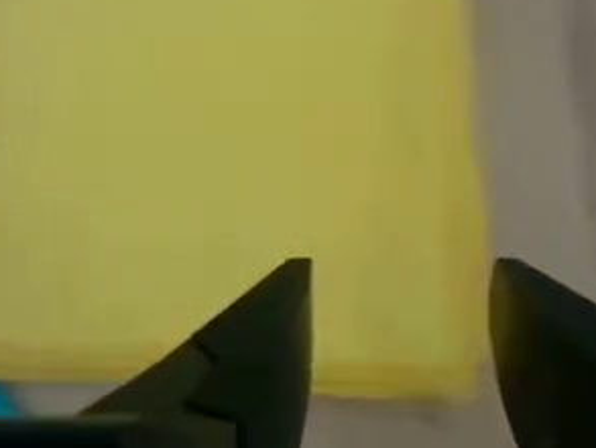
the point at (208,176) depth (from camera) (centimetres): 18
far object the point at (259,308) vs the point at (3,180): point at (3,180)
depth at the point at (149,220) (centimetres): 18
